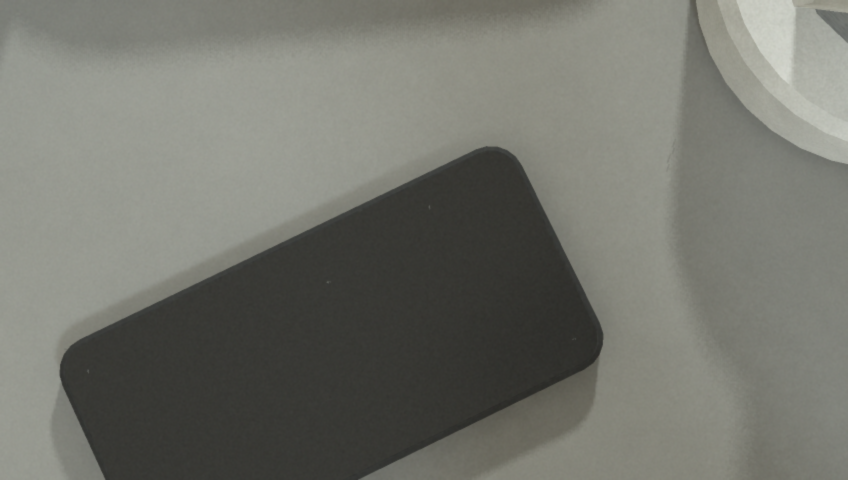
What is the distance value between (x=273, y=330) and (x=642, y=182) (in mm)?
116

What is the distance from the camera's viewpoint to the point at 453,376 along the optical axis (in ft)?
1.408

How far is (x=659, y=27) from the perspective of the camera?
447 mm

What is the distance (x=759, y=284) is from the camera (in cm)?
44.0

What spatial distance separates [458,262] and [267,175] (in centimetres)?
6.3

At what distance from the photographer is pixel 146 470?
427mm

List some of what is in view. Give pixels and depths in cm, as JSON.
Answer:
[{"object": "phone", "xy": [343, 339], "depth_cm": 43.0}]

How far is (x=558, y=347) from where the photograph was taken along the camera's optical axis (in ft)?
1.411

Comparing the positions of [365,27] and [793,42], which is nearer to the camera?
[793,42]

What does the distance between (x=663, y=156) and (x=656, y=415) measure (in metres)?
0.076

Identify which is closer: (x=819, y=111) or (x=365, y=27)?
(x=819, y=111)

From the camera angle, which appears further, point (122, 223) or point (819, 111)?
point (122, 223)

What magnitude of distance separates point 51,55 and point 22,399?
10.2 cm

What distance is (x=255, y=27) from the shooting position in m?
0.448

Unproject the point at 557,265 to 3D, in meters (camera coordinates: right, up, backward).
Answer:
(0.038, -0.007, -0.432)

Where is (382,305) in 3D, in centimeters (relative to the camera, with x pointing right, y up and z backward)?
(-1.2, -1.9, -43.1)

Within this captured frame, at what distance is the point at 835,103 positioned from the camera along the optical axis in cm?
41.0

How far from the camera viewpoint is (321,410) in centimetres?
42.8
